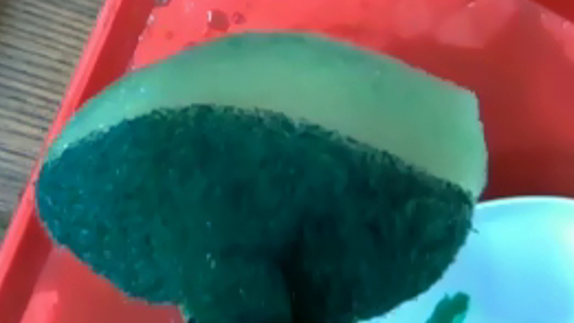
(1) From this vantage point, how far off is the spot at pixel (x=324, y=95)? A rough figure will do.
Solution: 8 cm, roughly.
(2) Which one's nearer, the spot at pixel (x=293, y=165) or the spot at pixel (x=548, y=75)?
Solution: Going with the spot at pixel (x=293, y=165).
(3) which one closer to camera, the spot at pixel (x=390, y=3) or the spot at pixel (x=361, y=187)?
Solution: The spot at pixel (x=361, y=187), by the look of it.
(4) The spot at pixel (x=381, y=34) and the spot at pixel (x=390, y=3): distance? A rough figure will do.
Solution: Best guess: 1 cm.
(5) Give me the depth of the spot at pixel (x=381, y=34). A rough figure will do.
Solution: It's roughly 22 cm from the lens.
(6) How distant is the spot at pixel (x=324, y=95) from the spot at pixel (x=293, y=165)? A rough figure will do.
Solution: About 1 cm apart.
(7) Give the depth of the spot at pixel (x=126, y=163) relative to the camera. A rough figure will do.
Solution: Somewhere near 8 cm.
